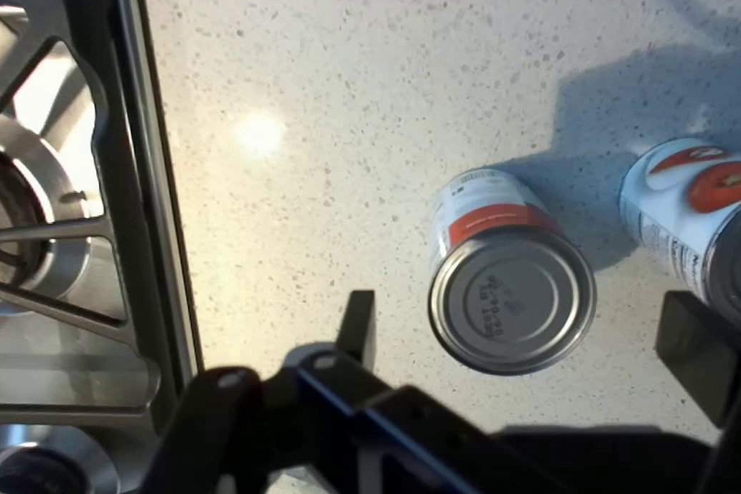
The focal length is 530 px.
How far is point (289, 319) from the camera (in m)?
0.363
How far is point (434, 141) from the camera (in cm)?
31.7
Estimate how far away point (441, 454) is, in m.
0.081
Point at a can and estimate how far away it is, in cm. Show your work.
Location: (513, 294)
Edge pixels: (436, 269), (592, 276)
Apparent size = sqrt((592 - 436)^2 + (276 - 269)^2) = 156 px
True size ≈ 6.8 cm
Depth = focal length * true size / apparent size = 530 * 6.8 / 156 = 23.1 cm
